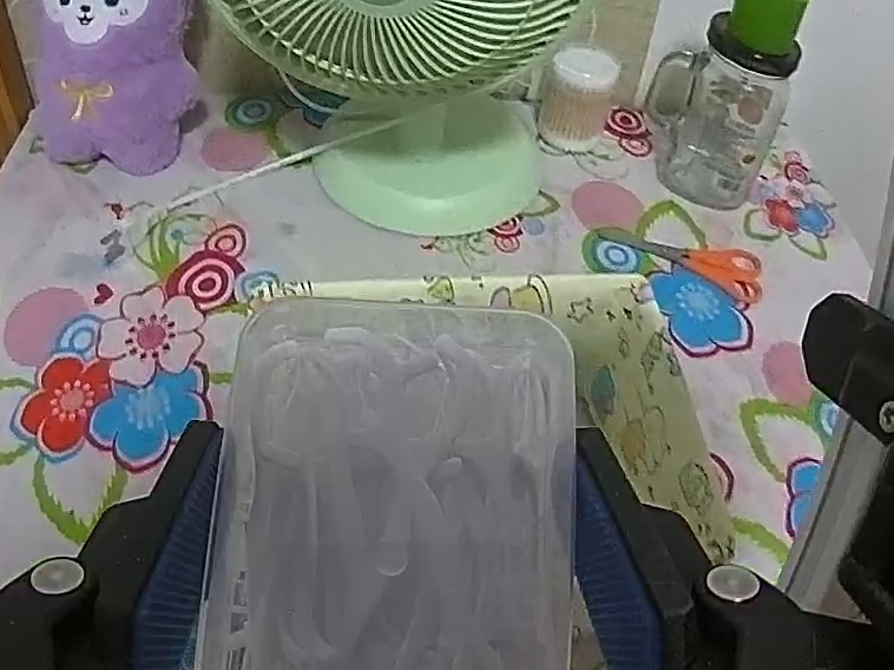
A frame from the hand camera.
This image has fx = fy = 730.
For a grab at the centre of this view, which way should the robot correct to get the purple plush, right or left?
left

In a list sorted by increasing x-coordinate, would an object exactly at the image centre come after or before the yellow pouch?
before

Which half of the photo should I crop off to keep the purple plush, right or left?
right

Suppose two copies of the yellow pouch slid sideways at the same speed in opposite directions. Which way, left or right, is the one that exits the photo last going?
left

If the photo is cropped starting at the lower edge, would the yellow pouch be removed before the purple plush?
yes

